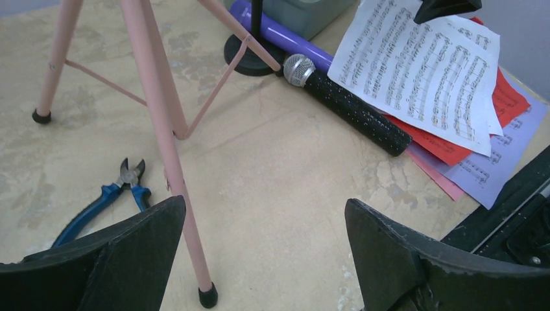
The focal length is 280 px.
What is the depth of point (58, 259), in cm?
6.8
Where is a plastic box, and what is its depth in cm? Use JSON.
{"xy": [304, 15], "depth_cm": 45.2}
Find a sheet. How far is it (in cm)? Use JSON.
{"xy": [411, 66], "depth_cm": 48.9}
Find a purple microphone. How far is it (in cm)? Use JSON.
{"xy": [277, 35], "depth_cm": 47.5}
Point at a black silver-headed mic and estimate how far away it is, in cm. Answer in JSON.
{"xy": [346, 105], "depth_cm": 43.1}
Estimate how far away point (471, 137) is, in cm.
45.9
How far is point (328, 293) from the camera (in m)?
0.33
